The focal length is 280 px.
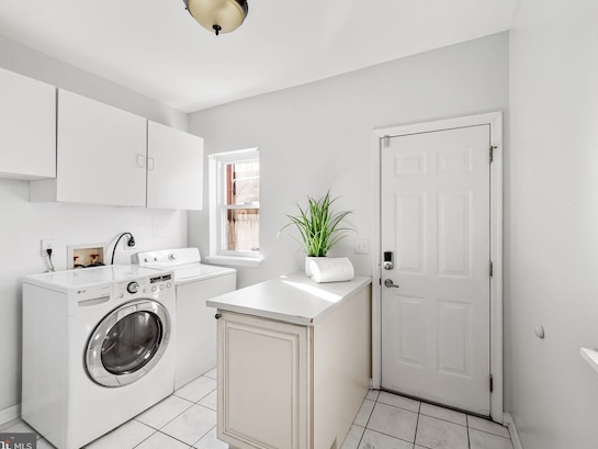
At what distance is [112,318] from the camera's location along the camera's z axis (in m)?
1.88

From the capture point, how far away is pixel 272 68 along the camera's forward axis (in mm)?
2382

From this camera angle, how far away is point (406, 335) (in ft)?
6.99

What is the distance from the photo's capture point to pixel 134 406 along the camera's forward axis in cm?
199

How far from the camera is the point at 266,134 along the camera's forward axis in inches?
112

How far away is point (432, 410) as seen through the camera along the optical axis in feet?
6.49

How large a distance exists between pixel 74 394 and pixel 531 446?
2.48m

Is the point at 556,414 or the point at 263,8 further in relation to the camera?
the point at 263,8

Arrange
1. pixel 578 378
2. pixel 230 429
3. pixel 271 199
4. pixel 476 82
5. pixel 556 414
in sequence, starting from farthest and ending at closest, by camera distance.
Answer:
pixel 271 199 → pixel 476 82 → pixel 230 429 → pixel 556 414 → pixel 578 378

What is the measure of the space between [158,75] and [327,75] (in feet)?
4.88

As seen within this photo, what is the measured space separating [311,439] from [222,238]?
2344 millimetres

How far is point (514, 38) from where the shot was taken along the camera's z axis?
169cm

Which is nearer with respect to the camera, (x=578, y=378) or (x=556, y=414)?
(x=578, y=378)

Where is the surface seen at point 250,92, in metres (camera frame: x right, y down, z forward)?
(-0.47, -1.32, 2.85)

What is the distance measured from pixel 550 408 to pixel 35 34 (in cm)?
360

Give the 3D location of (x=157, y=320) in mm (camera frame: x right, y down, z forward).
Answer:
(-1062, 722, 2191)

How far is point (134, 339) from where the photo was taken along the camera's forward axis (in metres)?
2.09

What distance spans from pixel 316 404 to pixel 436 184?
162 centimetres

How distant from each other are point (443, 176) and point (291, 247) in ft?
4.72

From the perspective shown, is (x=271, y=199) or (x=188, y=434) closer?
(x=188, y=434)

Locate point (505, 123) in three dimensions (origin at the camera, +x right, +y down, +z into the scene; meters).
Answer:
(1.39, -0.68, 1.83)

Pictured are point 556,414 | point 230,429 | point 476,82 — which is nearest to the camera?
point 556,414

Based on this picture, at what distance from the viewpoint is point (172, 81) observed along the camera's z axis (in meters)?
2.66
